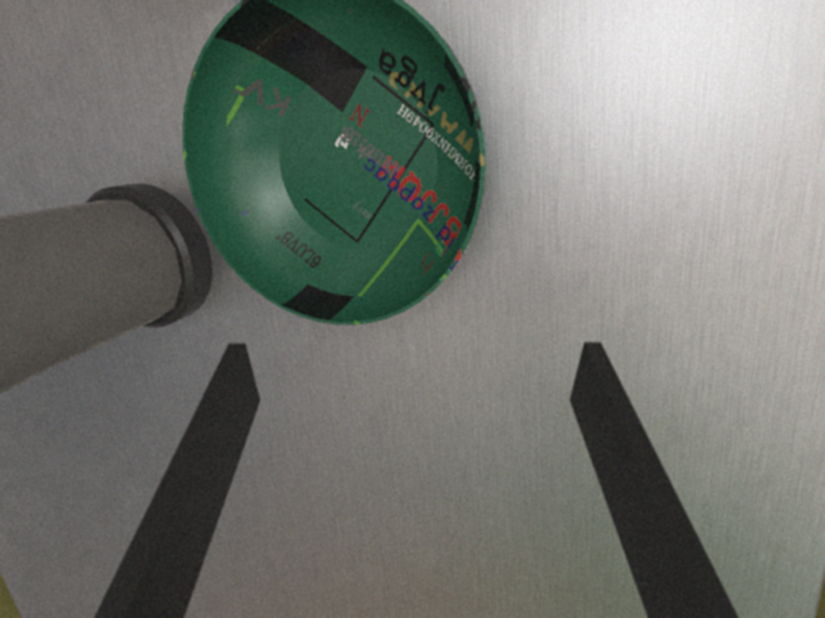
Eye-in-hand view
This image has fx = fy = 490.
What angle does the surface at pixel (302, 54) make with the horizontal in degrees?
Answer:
35
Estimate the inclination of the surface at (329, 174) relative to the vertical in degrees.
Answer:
90
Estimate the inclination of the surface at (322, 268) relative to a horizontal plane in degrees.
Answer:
36
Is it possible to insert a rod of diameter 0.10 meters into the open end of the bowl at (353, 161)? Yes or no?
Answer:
Yes.
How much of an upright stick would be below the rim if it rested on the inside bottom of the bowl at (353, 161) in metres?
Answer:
0.04
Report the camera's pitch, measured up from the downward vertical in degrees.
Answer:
27
